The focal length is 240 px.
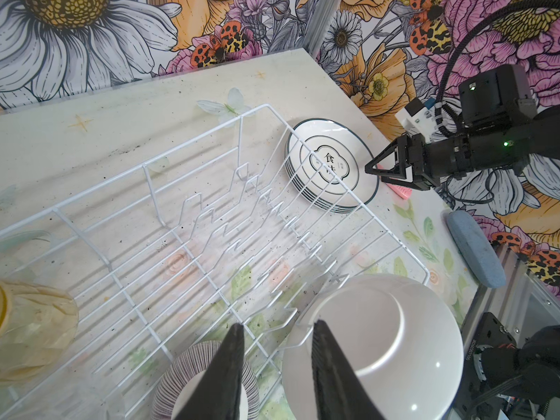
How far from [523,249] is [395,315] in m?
0.564

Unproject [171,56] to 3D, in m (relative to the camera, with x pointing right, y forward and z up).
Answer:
(-0.221, 0.471, 0.292)

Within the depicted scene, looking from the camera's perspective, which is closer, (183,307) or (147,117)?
(183,307)

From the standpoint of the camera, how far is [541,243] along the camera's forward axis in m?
0.536

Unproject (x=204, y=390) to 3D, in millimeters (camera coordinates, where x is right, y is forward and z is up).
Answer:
(-20, 65, -45)

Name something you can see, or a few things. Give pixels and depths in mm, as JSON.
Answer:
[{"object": "yellow tumbler", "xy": [6, 327], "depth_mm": 179}]

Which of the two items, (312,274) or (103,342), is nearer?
(103,342)

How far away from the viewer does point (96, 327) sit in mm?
280

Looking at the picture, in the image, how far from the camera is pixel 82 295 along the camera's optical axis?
28.8 centimetres

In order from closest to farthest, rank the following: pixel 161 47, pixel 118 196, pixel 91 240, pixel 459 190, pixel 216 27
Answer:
pixel 91 240
pixel 118 196
pixel 161 47
pixel 216 27
pixel 459 190

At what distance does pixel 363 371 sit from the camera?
0.720ft

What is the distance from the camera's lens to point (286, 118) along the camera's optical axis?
52.6 cm

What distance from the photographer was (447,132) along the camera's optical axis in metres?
0.400

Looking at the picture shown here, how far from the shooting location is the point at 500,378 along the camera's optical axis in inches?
14.54

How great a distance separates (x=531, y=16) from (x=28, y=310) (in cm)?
78.0

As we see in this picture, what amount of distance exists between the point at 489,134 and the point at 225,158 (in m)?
0.410

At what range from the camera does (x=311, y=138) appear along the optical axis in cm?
48.9

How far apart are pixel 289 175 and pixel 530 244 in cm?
59.0
